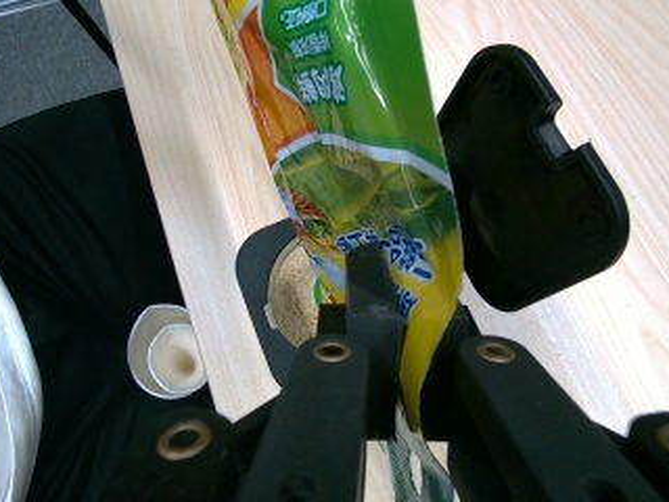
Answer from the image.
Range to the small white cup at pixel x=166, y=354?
409 millimeters
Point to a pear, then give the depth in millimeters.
Pear not found
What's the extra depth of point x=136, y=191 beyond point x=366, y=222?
299 millimeters
